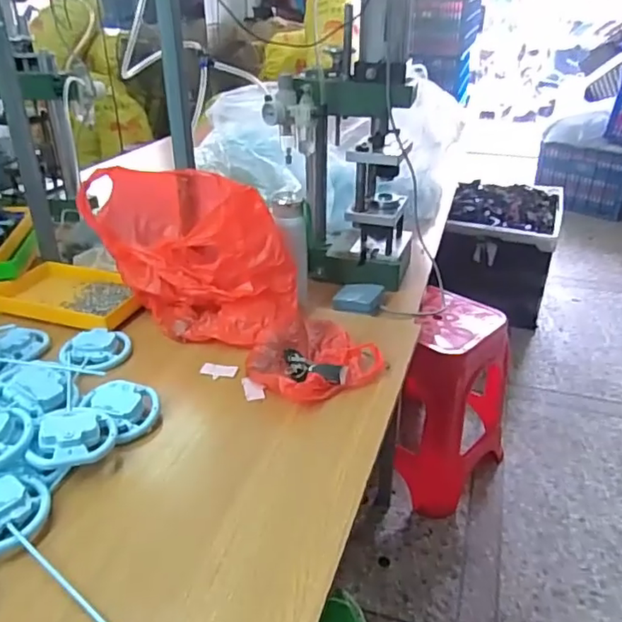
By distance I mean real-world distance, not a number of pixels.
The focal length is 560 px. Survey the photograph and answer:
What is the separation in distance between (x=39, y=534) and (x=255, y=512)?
0.227 meters

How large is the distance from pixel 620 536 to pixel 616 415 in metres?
0.624

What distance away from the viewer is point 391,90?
1012 mm

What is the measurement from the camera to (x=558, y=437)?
1964 mm

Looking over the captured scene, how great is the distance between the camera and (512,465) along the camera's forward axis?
182.1 centimetres

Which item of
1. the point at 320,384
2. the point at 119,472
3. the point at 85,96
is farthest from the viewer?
the point at 85,96

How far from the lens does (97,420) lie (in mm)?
688

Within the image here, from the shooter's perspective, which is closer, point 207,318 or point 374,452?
point 374,452

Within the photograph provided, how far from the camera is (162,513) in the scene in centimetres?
61.6

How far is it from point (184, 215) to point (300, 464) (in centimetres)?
49.2

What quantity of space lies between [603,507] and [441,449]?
1.987ft

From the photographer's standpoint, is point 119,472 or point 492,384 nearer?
point 119,472

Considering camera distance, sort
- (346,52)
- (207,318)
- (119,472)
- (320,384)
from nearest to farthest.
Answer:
(119,472) → (320,384) → (207,318) → (346,52)

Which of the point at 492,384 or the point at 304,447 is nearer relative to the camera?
the point at 304,447

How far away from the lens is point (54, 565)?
0.553 metres

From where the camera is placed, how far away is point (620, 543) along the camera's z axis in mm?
1580

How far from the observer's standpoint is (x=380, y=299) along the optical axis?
1.072m

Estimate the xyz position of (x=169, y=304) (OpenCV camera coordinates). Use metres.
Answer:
(-0.248, -0.012, 0.982)

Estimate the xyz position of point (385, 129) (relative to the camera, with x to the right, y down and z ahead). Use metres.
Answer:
(0.145, -0.354, 1.090)

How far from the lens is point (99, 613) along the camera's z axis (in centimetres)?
50.2

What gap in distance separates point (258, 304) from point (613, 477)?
147.2 centimetres

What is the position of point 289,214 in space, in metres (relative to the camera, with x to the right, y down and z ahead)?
(-0.038, -0.170, 0.987)

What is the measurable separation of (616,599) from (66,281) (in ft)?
4.962
